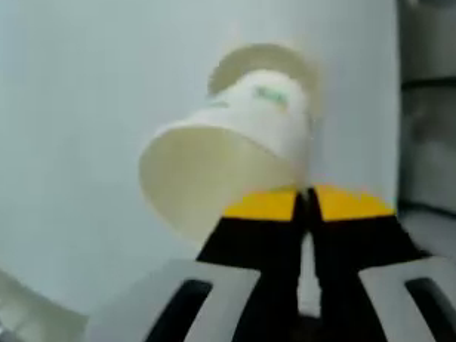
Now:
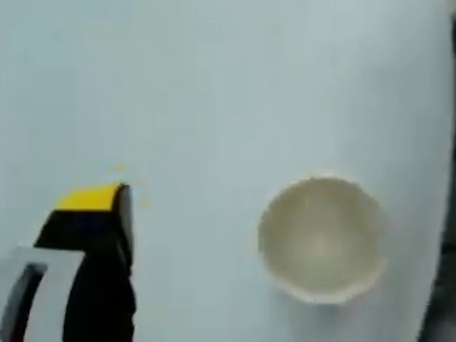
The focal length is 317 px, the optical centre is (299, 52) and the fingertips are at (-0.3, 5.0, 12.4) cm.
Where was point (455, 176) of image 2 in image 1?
[404, 11]
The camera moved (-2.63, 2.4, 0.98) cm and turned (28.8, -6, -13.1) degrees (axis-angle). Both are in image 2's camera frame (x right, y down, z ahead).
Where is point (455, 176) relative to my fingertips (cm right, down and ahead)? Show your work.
Match in image 1: (404, 11)
Lens distortion: too large to triangulate
Depth ~ 28.8 cm
Right of the camera ~ 16.6 cm
Down from the camera ~ 13.2 cm
Offset = (right, down, depth) - fingertips = (16.6, 13.2, 28.8) - (-0.3, 5.0, 12.4) = (16.9, 8.2, 16.4) cm
Between the fingers? no
